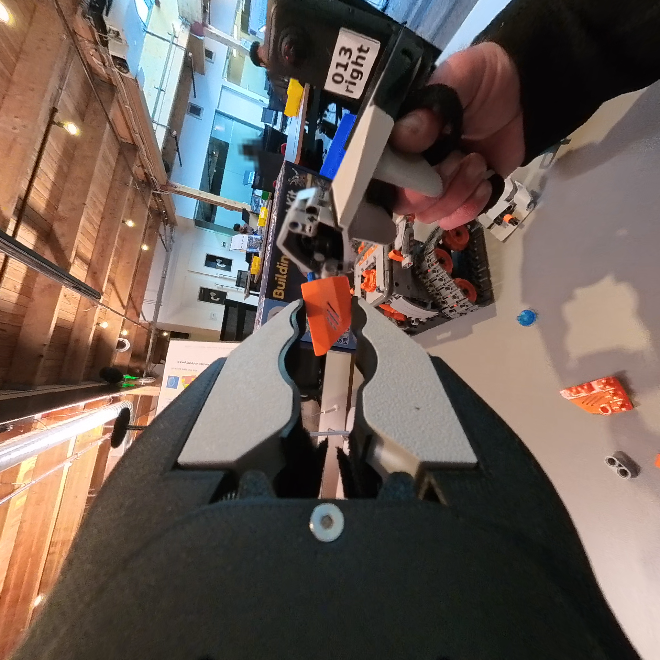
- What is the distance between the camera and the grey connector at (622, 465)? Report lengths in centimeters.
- 18.8 centimeters.
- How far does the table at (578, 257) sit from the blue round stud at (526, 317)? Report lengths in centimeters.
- 6.3 centimeters.
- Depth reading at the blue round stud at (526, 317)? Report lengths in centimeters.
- 26.6 centimeters.
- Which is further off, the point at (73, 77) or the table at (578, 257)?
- The point at (73, 77).
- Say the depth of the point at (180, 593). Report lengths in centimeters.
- 4.1 centimeters.
